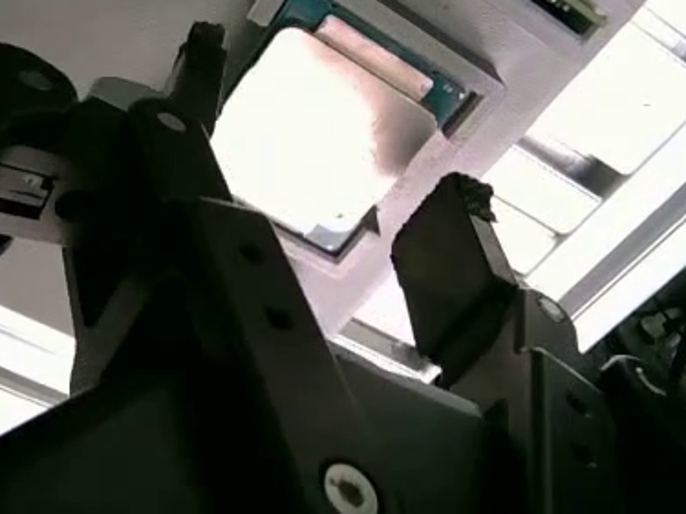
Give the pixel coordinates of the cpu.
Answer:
(311, 130)

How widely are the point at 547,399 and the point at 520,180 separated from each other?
0.116 m

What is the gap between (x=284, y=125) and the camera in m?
0.161

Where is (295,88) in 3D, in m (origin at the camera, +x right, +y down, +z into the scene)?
(-0.010, -0.037, 0.155)

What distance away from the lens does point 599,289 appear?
225mm

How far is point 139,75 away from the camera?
0.546ft

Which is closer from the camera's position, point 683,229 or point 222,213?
point 222,213

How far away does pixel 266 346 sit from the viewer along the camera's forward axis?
0.075m

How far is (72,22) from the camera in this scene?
0.157 metres

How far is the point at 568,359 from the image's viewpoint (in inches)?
4.47

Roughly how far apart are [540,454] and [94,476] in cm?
4.8

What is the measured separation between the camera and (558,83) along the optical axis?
17.4cm

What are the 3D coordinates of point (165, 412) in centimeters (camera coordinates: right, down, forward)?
(-1.7, 1.5, 7.1)

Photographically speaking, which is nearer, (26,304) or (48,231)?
(48,231)

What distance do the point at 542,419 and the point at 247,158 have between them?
0.098m

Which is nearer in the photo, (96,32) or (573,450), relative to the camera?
(573,450)

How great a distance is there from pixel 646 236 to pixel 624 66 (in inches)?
2.16

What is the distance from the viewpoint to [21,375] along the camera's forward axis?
0.774ft
